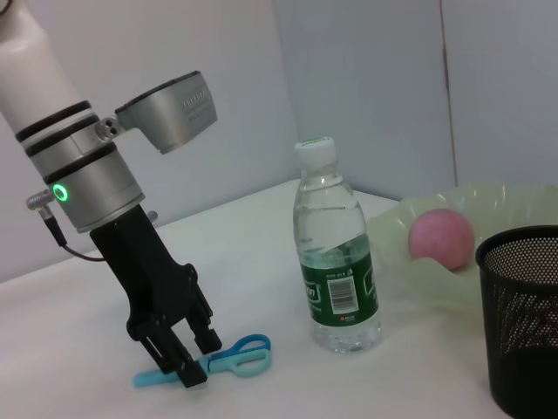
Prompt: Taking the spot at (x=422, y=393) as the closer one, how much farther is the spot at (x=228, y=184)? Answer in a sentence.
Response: That's about 553 millimetres.

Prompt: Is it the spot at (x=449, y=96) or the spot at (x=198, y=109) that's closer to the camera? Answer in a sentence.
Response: That's the spot at (x=198, y=109).

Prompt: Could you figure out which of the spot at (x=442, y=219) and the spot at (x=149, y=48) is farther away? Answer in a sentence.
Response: The more distant is the spot at (x=149, y=48).

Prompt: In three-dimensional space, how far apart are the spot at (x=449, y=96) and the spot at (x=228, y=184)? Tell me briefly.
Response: ~439 millimetres

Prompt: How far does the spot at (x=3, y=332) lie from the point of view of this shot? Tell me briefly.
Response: About 618 millimetres.

